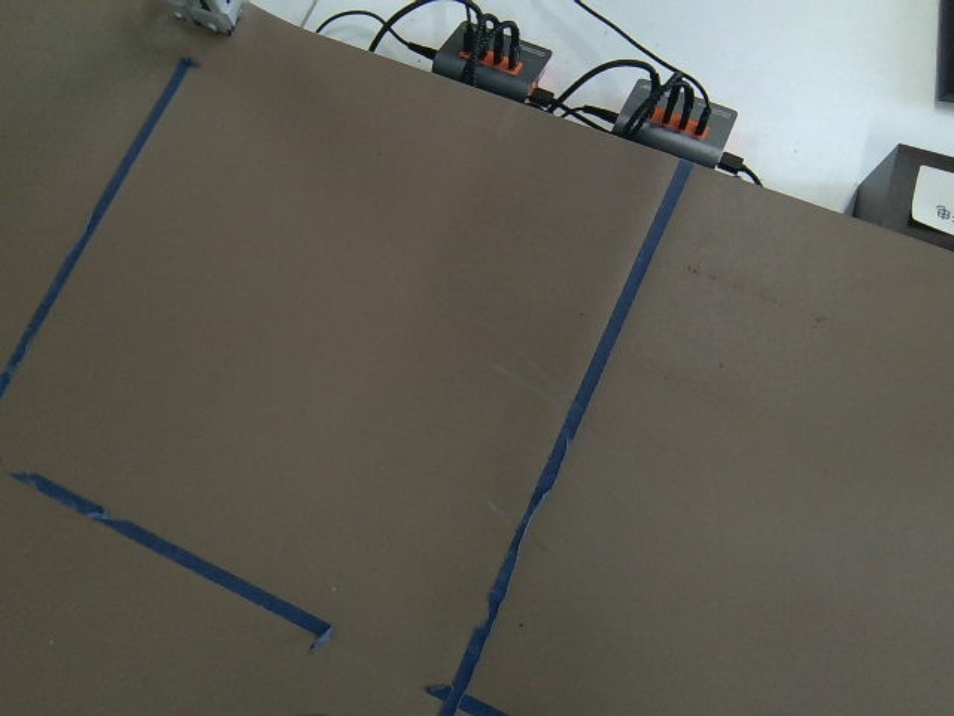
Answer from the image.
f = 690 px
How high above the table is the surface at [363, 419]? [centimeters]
~0.0 centimeters
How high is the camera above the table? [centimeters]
~46.8 centimeters
